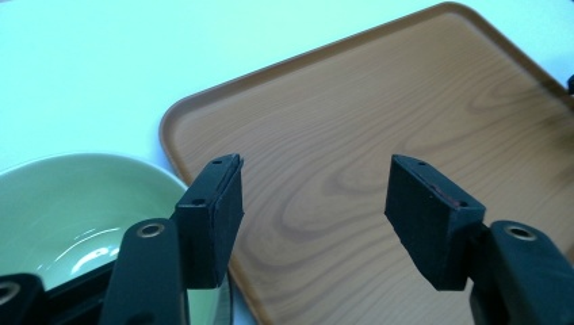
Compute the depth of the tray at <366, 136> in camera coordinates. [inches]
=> 10.0 inches.
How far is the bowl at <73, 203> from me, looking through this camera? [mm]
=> 156 millimeters.
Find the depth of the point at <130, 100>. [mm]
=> 234 millimeters.
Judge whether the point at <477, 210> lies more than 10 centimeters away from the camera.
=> No.
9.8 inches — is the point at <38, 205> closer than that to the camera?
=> Yes.
